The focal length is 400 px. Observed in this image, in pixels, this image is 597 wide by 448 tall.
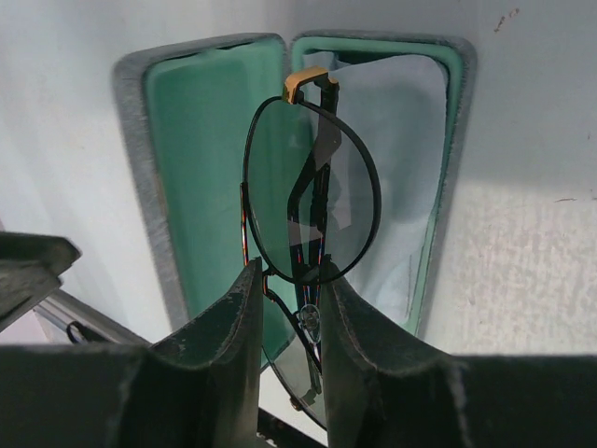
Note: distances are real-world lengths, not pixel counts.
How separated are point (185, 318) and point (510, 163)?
5.23 inches

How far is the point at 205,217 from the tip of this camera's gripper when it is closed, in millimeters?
42

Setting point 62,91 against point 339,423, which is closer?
point 339,423

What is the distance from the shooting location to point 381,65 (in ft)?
0.47

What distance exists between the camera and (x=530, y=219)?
14.4cm

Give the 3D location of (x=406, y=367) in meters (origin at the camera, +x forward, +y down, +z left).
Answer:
(0.064, 0.023, -0.017)

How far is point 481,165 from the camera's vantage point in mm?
146

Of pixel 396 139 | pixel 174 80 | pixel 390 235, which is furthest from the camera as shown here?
pixel 390 235

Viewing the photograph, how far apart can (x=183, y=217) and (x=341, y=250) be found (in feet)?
0.20

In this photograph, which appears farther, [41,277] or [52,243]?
[52,243]

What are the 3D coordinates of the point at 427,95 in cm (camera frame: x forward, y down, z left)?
(14.1, -4.5, -4.5)

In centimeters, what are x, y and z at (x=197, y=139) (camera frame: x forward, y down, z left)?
(14.6, -3.1, 3.7)

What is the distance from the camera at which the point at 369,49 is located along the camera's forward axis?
14.2 centimetres

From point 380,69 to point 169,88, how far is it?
0.07 m

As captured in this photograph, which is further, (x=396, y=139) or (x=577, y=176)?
(x=396, y=139)

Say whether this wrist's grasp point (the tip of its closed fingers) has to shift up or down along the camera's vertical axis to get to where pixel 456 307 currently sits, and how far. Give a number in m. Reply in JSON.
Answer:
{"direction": "down", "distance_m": 0.020}

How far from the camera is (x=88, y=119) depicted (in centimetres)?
29.7

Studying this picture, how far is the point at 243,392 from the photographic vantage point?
0.243 ft

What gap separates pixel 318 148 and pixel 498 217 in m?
0.08

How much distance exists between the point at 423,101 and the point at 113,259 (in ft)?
1.11

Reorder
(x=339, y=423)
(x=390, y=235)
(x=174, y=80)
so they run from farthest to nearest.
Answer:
(x=390, y=235)
(x=174, y=80)
(x=339, y=423)

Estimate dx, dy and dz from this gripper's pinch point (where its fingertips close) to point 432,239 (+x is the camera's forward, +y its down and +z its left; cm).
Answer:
(2.2, -1.0, -5.9)

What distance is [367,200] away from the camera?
0.12 metres

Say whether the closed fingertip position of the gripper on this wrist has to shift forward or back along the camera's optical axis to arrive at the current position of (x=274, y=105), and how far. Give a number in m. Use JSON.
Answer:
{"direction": "back", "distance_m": 0.023}

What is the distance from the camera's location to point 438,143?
0.15 metres

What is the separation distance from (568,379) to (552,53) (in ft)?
0.40

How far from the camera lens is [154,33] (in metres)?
0.21
